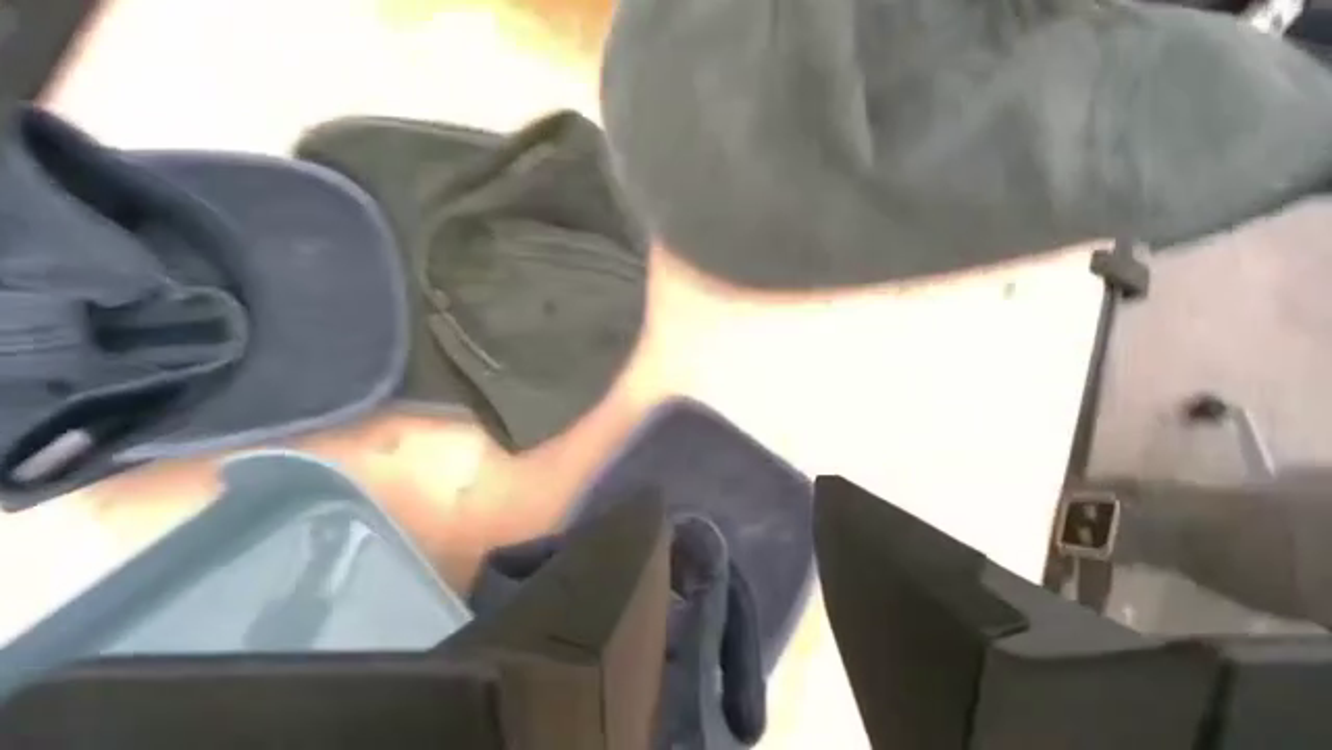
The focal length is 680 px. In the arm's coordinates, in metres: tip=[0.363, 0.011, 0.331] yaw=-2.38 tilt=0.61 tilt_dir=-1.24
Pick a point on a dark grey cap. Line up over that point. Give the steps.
Dark grey cap: pixel (862, 142)
Going straight down, the gripper lands at: (542, 511)
Offset right in the picture ~ 0.052 m
Offset up in the picture ~ 0.094 m
Picture right, in the arm's axes = (cos(yaw), sin(yaw)) = (cos(-2.38), sin(-2.38)) = (-0.724, -0.690)
Picture up, in the arm's axes = (-sin(yaw), cos(yaw)) = (0.690, -0.724)
Move = offset right * picture right + offset up * picture up = 0.052 * (-0.724, -0.690) + 0.094 * (0.690, -0.724) = (0.027, -0.104) m
Goal = tip + move = (0.363, 0.011) + (0.027, -0.104) = (0.390, -0.093) m
Length of the move = sqrt(0.027**2 + (-0.104)**2) = 0.107 m
Lined up before the move (within 0.02 m)? 0.107 >= 0.02, so no
